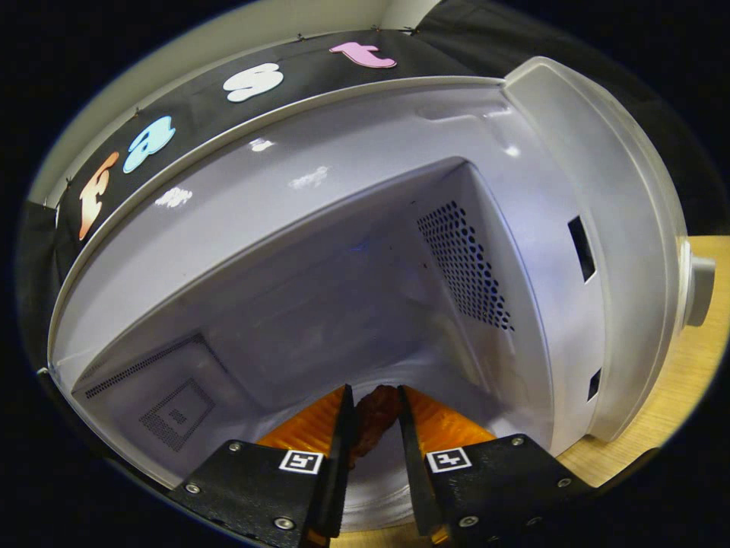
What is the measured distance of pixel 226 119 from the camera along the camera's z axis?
0.42m

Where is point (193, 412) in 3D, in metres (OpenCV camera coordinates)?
(-0.205, 0.182, 0.184)

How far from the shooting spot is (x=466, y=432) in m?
0.07

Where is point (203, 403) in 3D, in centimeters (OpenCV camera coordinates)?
(-20.7, 18.4, 21.3)

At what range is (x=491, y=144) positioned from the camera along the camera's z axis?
51 millimetres

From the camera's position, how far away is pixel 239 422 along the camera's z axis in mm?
239

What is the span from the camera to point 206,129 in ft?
1.36

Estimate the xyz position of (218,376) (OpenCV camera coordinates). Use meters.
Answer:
(-0.209, 0.162, 0.269)

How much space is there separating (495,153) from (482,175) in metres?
0.01

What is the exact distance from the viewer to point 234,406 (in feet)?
0.85

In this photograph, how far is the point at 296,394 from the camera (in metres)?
0.28

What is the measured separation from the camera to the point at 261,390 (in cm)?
28.6

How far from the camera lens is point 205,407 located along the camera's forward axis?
21.2 centimetres
